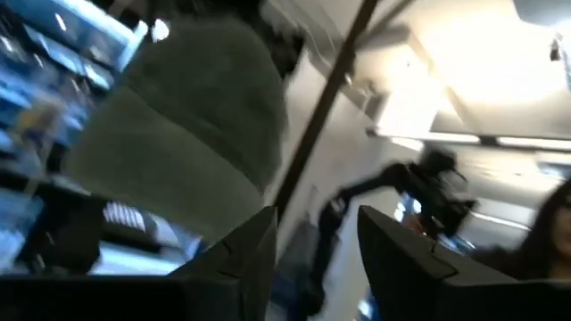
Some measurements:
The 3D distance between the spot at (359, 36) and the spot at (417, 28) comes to 7.7 feet.
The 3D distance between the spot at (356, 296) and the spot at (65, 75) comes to 10.1 feet.
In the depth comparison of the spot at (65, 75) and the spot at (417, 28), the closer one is the spot at (65, 75).
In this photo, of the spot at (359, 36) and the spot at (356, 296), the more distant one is the spot at (356, 296).
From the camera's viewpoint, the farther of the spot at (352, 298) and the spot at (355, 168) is the spot at (355, 168).
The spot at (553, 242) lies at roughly 2.1 feet from the camera.
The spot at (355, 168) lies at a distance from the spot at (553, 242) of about 9.8 feet.
